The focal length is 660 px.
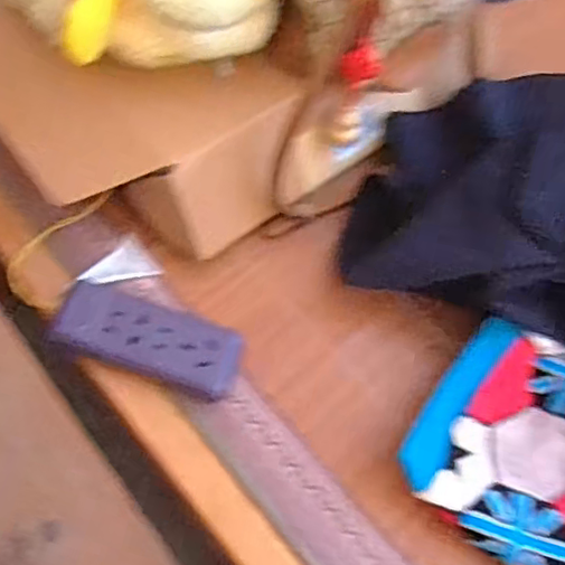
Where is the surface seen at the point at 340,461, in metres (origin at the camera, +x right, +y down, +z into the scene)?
(0.039, 0.124, 0.480)

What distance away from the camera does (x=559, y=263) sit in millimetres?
482

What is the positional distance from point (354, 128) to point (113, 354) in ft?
0.83

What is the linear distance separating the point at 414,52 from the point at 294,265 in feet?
0.64

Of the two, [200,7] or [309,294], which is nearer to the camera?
[200,7]

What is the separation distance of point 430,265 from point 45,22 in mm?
342

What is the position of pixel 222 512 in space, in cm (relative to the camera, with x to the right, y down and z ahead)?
(-4.1, 15.2, 45.2)

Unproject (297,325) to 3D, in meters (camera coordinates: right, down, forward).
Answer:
(0.010, 0.032, 0.520)

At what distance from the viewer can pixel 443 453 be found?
0.46 meters

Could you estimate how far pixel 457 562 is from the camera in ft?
1.49

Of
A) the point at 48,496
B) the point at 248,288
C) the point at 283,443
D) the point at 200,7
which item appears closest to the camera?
the point at 48,496

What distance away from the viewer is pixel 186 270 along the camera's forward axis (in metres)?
0.53

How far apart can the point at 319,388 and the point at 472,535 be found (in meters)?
0.13

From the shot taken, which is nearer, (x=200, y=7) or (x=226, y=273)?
(x=200, y=7)

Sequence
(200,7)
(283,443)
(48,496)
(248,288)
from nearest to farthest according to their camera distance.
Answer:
(48,496), (200,7), (283,443), (248,288)

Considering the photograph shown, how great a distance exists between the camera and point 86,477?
29.4 cm

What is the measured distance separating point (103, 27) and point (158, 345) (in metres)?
0.23

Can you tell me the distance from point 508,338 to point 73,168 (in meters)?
0.34

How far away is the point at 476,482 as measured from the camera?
45.5cm

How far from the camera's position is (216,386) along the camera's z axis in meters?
0.48

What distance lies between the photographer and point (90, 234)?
20.75 inches

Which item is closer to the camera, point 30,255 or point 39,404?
point 39,404

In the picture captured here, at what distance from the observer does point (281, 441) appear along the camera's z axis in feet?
1.57
